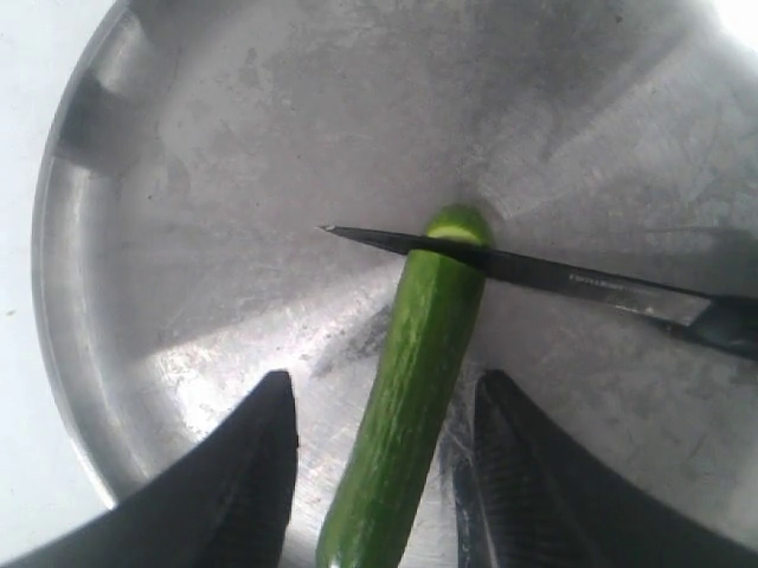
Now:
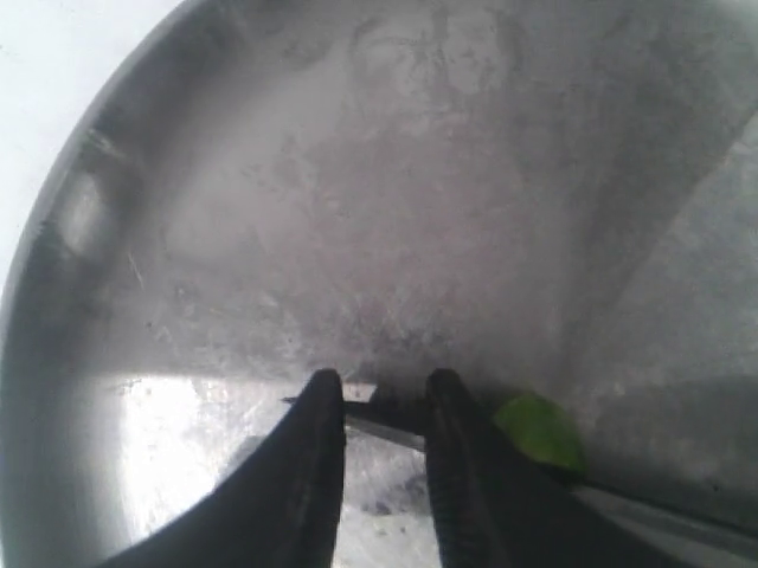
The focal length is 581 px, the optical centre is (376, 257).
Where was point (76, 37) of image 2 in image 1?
[72, 30]
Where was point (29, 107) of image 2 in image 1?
[39, 86]
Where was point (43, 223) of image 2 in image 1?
[59, 174]
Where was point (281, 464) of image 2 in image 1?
on the gripper
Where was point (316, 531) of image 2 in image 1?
on the gripper
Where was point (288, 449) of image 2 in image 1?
on the gripper
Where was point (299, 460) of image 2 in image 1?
on the gripper
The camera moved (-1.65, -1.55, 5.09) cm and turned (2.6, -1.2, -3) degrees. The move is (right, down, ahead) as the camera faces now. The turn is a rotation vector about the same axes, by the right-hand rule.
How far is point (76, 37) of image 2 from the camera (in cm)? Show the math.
Match in image 1: (72, 30)
Lens distortion: small
Without the rotation = (72, 30) rotated by (-2.6, 1.2, 3) degrees = (104, 47)
Parallax in x = 104 - 76 = 28 px
Pixels from centre = 104 - 376 = -272 px
Depth = (focal length × move right - pixels from centre × move ahead) / parallax = (581 × (-1.65) - (-272) × 5.09) / 28 = (-958.65 - (-1384.48)) / 28 = 425.83 / 28 = 15.2 cm
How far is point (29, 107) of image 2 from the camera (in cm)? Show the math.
Match in image 1: (39, 86)
Lens distortion: small
Without the rotation = (39, 86) rotated by (-2.6, 1.2, 3) degrees = (68, 100)
Parallax in x = 68 - 29 = 39 px
Pixels from centre = 68 - 376 = -308 px
Depth = (focal length × move right - pixels from centre × move ahead) / parallax = (581 × (-1.65) - (-308) × 5.09) / 39 = (-958.65 - (-1567.72)) / 39 = 609.07 / 39 = 15.6 cm
